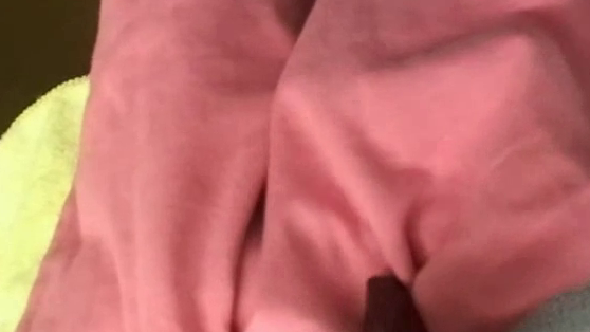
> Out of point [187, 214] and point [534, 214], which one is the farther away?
Point [187, 214].
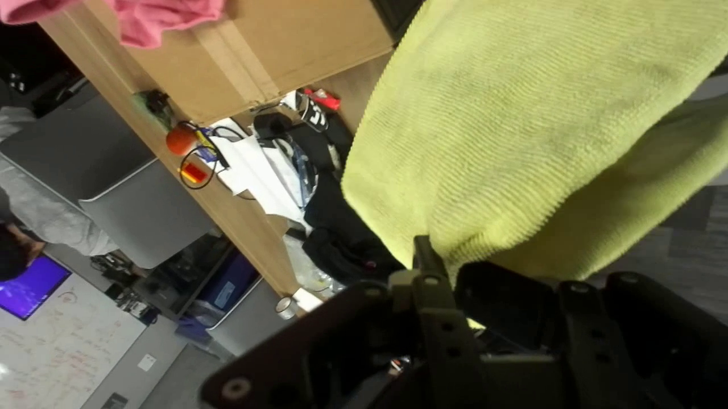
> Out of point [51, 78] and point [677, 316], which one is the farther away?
Point [51, 78].
